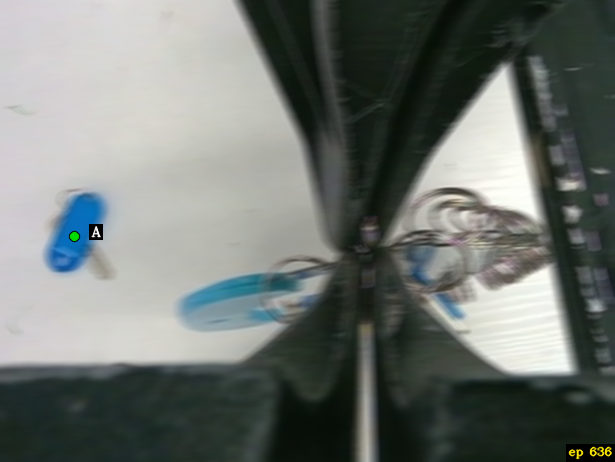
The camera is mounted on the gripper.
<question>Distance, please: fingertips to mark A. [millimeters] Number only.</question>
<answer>246</answer>
